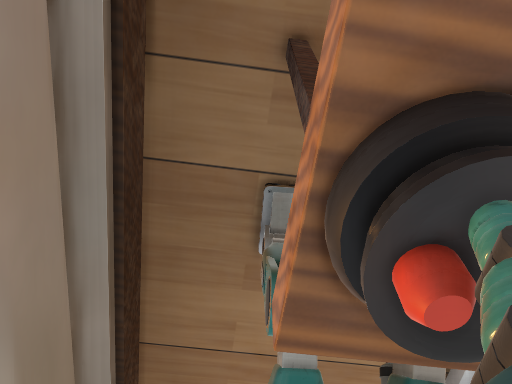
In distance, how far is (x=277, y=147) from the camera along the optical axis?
1.064 m

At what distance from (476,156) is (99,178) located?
74.0 cm

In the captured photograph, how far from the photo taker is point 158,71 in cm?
98.3

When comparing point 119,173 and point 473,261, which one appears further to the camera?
point 119,173

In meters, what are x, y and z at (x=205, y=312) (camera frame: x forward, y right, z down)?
(1.302, -0.142, 0.340)

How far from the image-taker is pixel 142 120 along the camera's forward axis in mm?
964

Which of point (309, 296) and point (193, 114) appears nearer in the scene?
point (309, 296)

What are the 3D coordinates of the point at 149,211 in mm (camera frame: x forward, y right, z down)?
(1146, -264, 48)

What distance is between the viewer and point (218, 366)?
4.608ft

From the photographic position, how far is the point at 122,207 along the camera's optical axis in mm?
887

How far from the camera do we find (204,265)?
122.4 centimetres

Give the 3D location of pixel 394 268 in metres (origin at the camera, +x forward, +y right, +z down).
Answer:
(0.173, 0.052, 0.029)

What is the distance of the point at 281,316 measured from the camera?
24.8 centimetres

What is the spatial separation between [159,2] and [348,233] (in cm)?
84.9

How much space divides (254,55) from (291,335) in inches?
31.52

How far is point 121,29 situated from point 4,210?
15.03 inches

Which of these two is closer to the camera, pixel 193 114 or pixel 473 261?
pixel 473 261

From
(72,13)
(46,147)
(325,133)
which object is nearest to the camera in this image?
(325,133)

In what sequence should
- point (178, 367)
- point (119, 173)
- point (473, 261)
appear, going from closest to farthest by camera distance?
1. point (473, 261)
2. point (119, 173)
3. point (178, 367)

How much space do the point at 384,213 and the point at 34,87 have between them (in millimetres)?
460

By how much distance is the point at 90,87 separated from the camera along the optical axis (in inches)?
28.97

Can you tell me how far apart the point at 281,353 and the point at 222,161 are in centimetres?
50.9

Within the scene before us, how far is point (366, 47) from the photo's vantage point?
0.594ft
